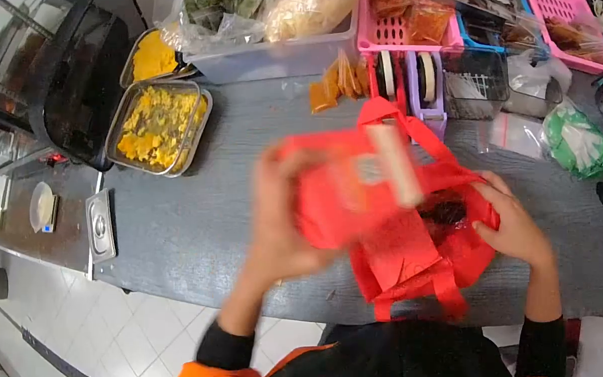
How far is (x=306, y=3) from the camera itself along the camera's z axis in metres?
0.428

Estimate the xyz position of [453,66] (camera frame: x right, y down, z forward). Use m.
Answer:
(0.293, -0.245, 0.520)

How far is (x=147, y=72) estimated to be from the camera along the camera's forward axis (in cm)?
70.1

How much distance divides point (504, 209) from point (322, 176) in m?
0.225

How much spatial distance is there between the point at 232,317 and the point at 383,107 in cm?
35.6

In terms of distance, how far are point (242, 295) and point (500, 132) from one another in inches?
19.38

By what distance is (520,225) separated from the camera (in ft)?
0.911

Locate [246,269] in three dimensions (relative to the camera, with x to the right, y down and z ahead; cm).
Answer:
(-5.1, 7.3, 27.1)

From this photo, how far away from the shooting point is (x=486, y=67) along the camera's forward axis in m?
0.500

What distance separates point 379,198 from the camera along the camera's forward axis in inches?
9.64

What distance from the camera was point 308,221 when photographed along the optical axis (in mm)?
235

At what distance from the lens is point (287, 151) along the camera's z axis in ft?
0.783

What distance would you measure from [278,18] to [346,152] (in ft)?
1.140

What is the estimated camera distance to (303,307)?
0.510m

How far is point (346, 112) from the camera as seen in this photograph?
0.564m

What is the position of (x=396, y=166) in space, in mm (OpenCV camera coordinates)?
(82, -19, 258)

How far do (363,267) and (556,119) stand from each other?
0.466m
